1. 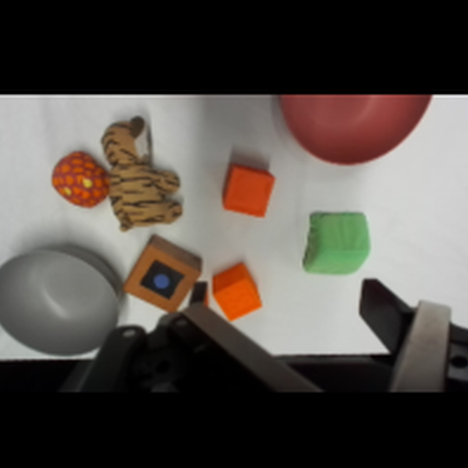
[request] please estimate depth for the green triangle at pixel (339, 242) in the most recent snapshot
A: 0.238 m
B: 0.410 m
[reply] B
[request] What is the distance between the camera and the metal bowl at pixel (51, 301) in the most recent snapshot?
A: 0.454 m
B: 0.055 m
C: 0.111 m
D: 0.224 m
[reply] A
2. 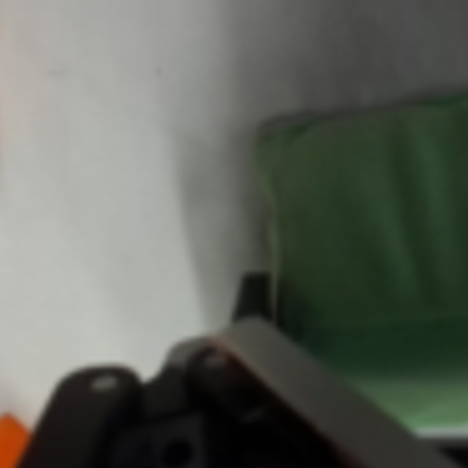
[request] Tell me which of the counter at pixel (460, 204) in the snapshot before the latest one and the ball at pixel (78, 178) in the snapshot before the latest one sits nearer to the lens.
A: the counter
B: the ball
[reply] B
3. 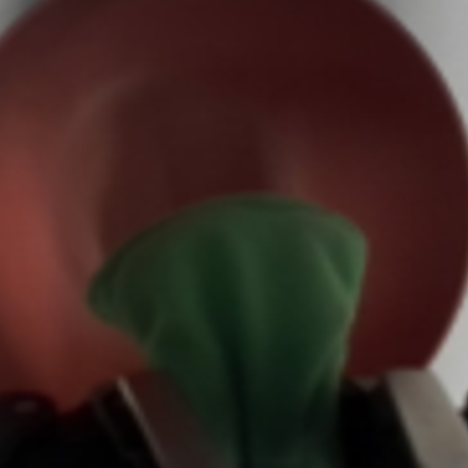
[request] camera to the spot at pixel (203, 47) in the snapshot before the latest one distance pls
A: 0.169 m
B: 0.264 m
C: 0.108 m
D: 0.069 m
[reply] A
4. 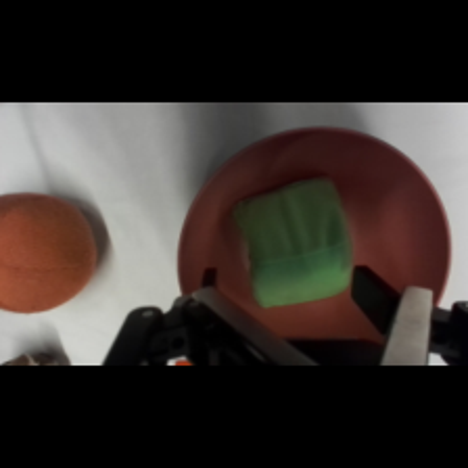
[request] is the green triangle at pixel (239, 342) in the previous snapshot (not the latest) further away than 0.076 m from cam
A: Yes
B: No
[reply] A
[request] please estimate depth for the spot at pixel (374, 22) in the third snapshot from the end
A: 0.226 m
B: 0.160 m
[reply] B
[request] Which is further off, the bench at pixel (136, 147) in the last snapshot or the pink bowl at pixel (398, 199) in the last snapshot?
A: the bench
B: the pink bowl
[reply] A
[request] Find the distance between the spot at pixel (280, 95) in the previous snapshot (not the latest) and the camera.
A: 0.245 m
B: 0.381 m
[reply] A
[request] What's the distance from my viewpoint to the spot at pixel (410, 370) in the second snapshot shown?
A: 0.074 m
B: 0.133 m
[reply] B
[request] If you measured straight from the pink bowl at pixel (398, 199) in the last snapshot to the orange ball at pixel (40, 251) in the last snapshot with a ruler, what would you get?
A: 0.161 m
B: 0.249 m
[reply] B
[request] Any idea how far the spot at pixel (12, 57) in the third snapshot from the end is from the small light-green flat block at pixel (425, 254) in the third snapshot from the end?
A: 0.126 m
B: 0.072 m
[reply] A
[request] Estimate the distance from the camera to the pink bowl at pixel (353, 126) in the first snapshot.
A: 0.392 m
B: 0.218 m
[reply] A
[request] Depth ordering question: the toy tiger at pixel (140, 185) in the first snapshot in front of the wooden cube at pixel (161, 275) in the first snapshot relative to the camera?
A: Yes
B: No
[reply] A
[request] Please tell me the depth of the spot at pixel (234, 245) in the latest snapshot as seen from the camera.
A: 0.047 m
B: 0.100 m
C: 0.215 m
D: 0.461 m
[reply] C
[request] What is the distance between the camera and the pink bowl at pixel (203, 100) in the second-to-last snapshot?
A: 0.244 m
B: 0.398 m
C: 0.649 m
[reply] A
